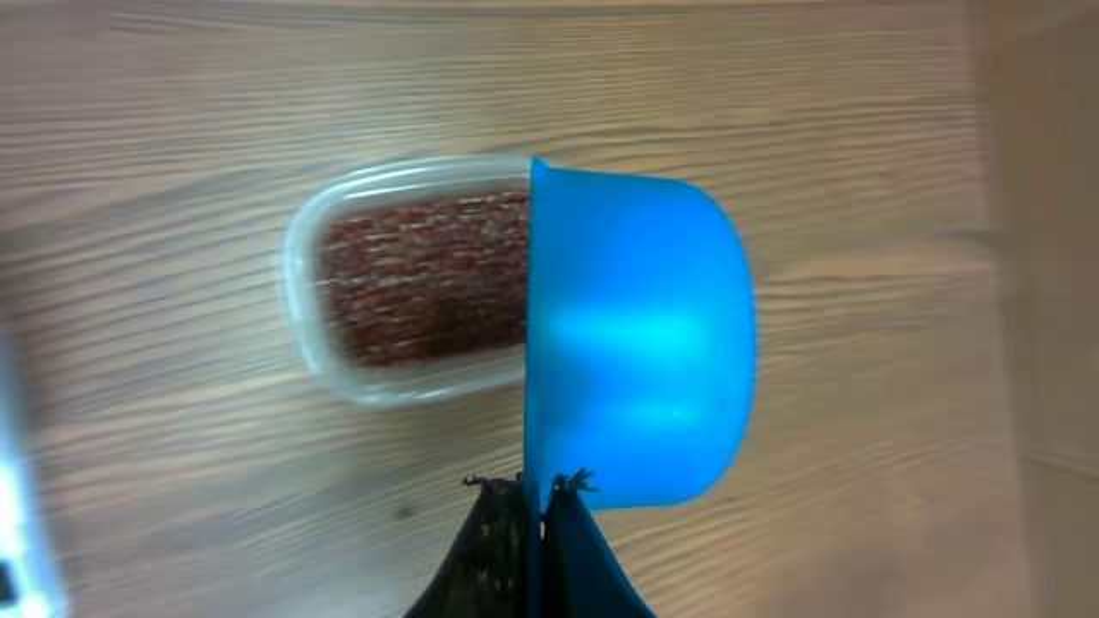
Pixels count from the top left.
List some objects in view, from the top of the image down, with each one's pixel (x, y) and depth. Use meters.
- clear plastic container: [388, 186]; 0.276 m
- dark brown granules: [423, 282]; 0.322 m

